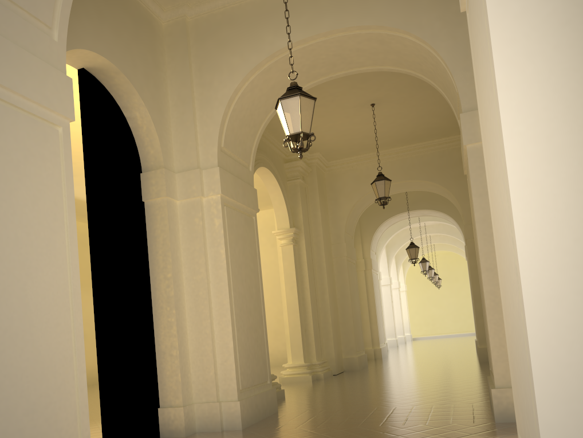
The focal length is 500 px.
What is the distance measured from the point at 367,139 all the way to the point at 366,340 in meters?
8.41

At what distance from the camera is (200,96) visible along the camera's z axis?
27.2 ft

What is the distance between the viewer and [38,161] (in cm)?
451

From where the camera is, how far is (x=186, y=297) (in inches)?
301

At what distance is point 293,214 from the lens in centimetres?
1469

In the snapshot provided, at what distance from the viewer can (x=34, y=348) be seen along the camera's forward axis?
4.00m

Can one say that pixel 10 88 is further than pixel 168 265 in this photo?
No

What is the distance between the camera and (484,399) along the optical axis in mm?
7691

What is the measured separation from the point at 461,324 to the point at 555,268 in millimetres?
39672

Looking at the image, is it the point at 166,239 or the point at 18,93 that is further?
the point at 166,239

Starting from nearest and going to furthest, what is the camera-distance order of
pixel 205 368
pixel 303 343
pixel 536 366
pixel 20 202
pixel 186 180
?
pixel 536 366
pixel 20 202
pixel 205 368
pixel 186 180
pixel 303 343

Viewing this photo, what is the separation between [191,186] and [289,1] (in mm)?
3081

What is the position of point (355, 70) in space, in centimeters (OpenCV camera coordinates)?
(108, -244, 891)

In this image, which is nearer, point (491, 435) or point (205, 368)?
point (491, 435)

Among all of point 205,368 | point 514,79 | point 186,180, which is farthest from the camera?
point 186,180

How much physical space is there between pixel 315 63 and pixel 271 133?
5.21 meters

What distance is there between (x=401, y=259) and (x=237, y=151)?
2522 centimetres

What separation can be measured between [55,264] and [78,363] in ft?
3.00

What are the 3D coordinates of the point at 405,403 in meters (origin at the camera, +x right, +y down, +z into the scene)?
(1.91, 3.06, 8.00)

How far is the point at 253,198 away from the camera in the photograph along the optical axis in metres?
9.05

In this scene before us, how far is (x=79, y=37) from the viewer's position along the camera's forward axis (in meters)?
6.55

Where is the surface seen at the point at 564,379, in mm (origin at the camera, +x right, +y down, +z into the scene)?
(1143, 666, 2019)

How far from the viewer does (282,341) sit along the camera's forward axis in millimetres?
20591
